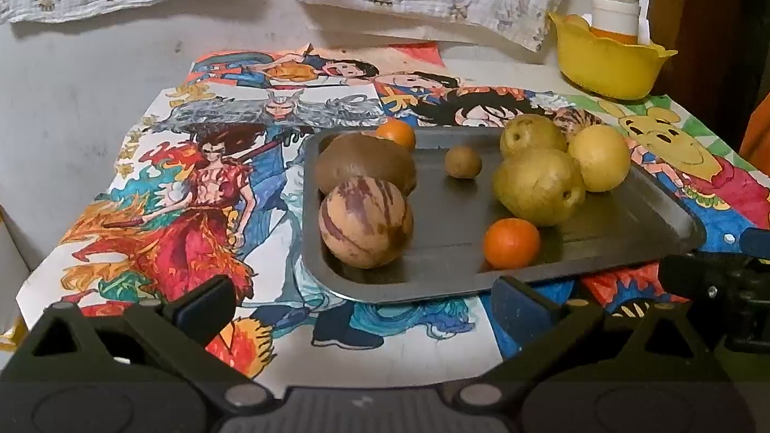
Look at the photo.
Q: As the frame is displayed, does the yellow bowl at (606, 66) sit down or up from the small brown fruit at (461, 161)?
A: Up
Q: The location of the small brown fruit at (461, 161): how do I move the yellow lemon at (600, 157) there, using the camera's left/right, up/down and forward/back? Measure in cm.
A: Left: 11.1 cm, down: 0.3 cm, forward: 2.9 cm
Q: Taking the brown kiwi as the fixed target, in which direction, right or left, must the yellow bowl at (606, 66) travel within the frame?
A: Left
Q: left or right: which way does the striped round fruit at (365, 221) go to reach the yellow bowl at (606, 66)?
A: Right
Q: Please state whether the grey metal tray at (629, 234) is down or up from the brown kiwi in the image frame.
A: Down
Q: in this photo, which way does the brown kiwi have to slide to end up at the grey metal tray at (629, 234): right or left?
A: Right
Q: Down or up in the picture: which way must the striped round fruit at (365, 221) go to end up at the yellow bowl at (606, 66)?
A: Up
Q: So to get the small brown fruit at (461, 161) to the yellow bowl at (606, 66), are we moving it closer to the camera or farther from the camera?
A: Farther
